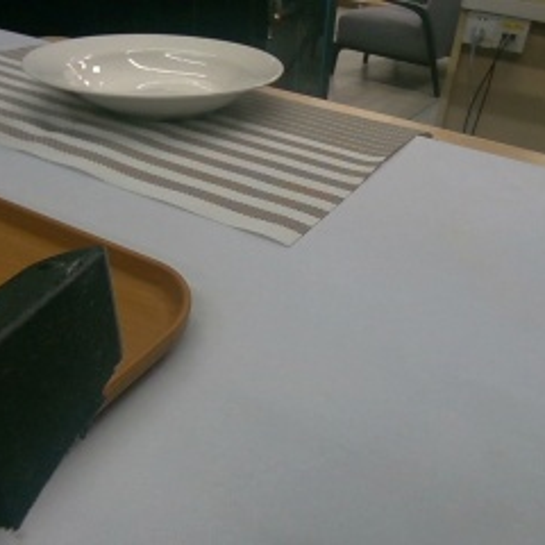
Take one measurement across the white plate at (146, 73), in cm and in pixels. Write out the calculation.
True span: about 18.5 cm
Edge pixels: (30, 76), (278, 76)
Span in pixels = 278 - 30 = 248 px
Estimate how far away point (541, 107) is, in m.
1.42
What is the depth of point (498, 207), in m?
0.33
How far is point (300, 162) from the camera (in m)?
0.36
